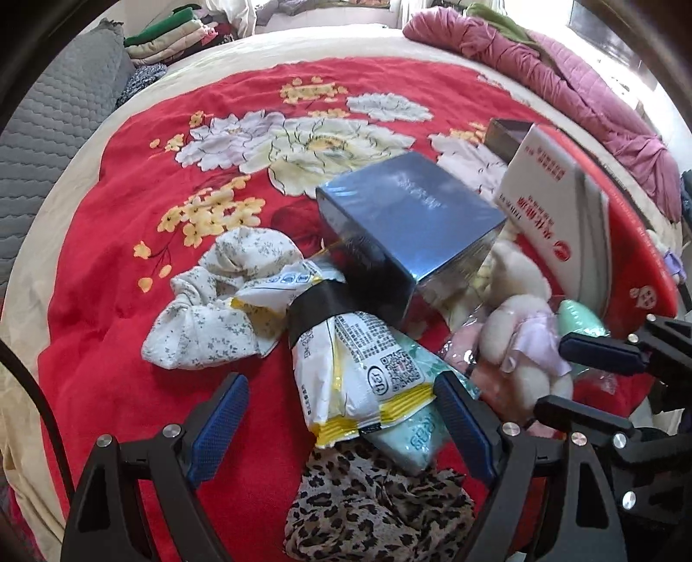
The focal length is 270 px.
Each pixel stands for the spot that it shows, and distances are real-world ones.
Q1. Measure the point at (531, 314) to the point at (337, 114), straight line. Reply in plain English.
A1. Taking depth into account, the point at (531, 314) and the point at (337, 114) are 309 mm apart.

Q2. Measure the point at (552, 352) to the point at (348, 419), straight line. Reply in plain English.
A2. Taking depth into account, the point at (552, 352) and the point at (348, 419) are 107 mm apart.

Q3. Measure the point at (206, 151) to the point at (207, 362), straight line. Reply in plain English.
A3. Taking depth into account, the point at (206, 151) and the point at (207, 362) are 273 mm apart.

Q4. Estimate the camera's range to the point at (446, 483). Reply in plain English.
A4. Judging by eye, the point at (446, 483) is 97 mm from the camera.

